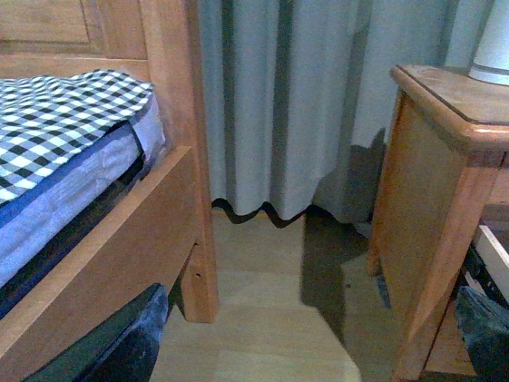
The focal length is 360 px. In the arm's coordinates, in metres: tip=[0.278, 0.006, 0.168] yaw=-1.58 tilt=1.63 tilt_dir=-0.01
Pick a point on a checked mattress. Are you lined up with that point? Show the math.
Checked mattress: at (51, 119)
Spot straight below the gripper: below the picture
Gap right in the picture ≈ -0.217 m
Gap up in the picture ≈ 0.258 m
Picture right, in the arm's axes = (cos(yaw), sin(yaw)) = (cos(-1.58), sin(-1.58)) = (-0.009, -1.000)
Picture up, in the arm's axes = (-sin(yaw), cos(yaw)) = (1.000, -0.009)
Move = gap right * picture right + gap up * picture up = -0.217 * (-0.009, -1.000) + 0.258 * (1.000, -0.009) = (0.260, 0.215) m
Goal = tip + move = (0.278, 0.006) + (0.260, 0.215) = (0.538, 0.221) m
Distance to move = sqrt(0.260^2 + 0.215^2) = 0.337 m
Lined up (within 0.02 m)? 0.337 >= 0.02, so no
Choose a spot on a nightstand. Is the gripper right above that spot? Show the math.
Nightstand: at (432, 181)
Spot straight below the gripper: below the picture
Gap right in the picture ≈ 0.196 m
Gap up in the picture ≈ 0.361 m
Picture right, in the arm's axes = (cos(yaw), sin(yaw)) = (cos(-1.58), sin(-1.58)) = (-0.009, -1.000)
Picture up, in the arm's axes = (-sin(yaw), cos(yaw)) = (1.000, -0.009)
Move = gap right * picture right + gap up * picture up = 0.196 * (-0.009, -1.000) + 0.361 * (1.000, -0.009) = (0.359, -0.199) m
Goal = tip + move = (0.278, 0.006) + (0.359, -0.199) = (0.637, -0.193) m
Distance to move = sqrt(0.359^2 + (-0.199)^2) = 0.410 m
Lined up (within 0.02 m)? 0.410 >= 0.02, so no
